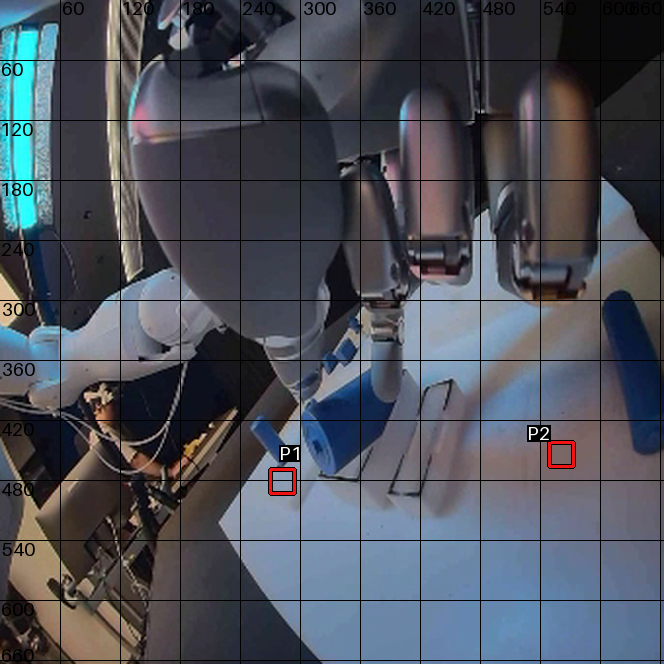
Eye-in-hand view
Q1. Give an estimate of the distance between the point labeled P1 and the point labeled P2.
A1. 212 millimeters

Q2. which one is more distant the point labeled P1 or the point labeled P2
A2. the point labeled P1

